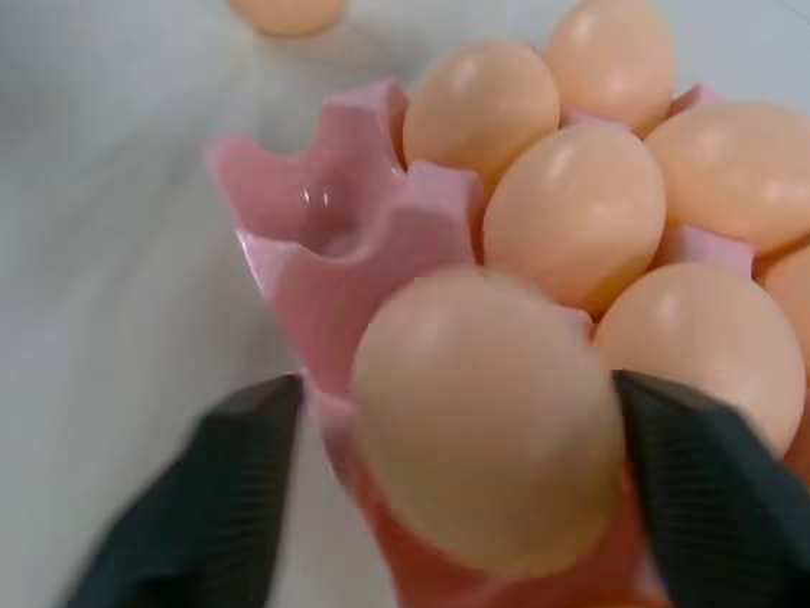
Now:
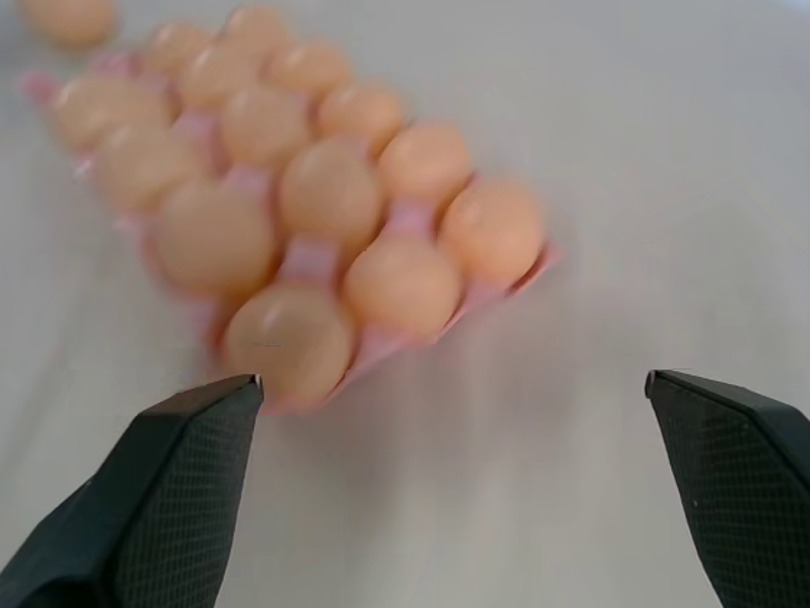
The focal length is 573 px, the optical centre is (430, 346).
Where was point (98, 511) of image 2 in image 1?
on the gripper
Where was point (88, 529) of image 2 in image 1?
on the gripper
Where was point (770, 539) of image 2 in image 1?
on the gripper
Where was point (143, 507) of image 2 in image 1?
on the gripper
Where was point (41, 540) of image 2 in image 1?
on the gripper
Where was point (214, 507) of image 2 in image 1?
on the gripper
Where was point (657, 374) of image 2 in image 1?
on the gripper
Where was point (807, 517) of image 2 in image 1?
on the gripper
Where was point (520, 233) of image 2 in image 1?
out of view
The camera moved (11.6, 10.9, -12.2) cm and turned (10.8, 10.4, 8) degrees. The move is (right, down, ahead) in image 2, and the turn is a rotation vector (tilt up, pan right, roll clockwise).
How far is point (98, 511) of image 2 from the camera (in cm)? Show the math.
Same point in image 1: it moves with the camera, so can't triangulate
Depth by eye ≈ 5.9 cm
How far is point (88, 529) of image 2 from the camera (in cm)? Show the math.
Same point in image 1: it moves with the camera, so can't triangulate
Depth by eye ≈ 5.7 cm
